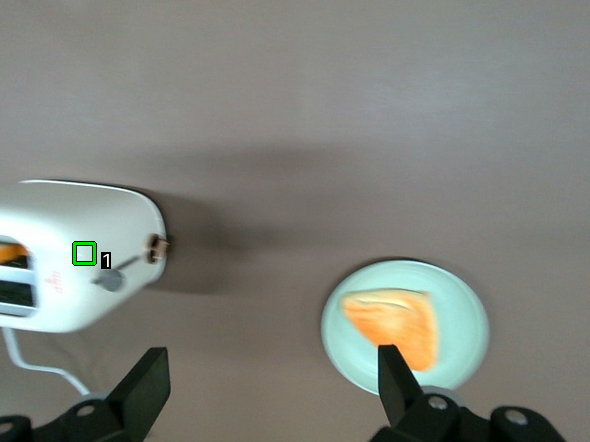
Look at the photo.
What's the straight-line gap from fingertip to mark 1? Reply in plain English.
275mm away.

